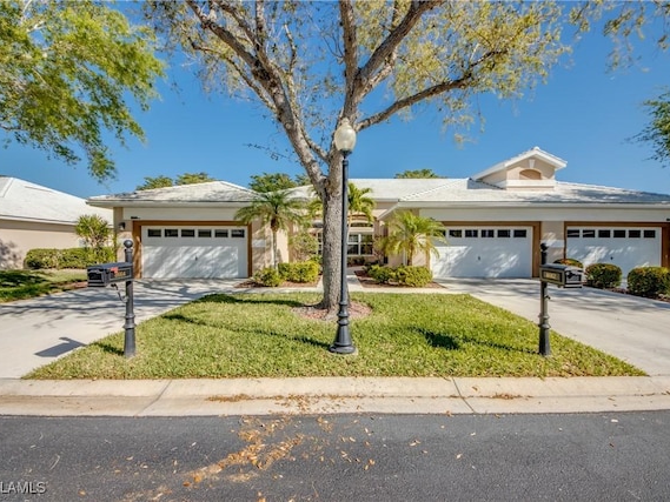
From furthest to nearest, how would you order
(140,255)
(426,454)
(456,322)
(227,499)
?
(140,255) → (456,322) → (426,454) → (227,499)

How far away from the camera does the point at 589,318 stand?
276 inches

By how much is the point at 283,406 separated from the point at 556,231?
1442 cm

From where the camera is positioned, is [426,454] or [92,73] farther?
[92,73]

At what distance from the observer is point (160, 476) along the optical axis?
2517mm

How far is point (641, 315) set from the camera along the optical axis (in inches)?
282

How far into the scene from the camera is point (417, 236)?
37.4 feet

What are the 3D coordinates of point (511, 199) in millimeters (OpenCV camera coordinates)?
(7708, -2250, 13342)

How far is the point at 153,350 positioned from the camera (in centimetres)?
491

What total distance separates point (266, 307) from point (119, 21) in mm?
10647

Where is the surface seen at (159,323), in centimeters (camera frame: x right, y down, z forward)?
(-356, 149, 638)

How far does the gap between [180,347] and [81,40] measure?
1071 centimetres

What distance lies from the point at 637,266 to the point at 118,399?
18675mm

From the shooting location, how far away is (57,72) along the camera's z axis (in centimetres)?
1013

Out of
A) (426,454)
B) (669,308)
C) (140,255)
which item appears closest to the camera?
(426,454)

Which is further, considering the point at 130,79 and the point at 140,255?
the point at 140,255

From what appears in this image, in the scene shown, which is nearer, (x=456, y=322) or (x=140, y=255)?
(x=456, y=322)

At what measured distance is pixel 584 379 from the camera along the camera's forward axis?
4013 millimetres

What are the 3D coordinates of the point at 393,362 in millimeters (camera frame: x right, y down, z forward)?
(851, 1610, 4438)

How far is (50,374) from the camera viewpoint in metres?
4.24

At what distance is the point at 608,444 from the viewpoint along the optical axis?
283 cm

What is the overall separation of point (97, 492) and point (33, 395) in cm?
238

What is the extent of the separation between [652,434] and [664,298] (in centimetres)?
919
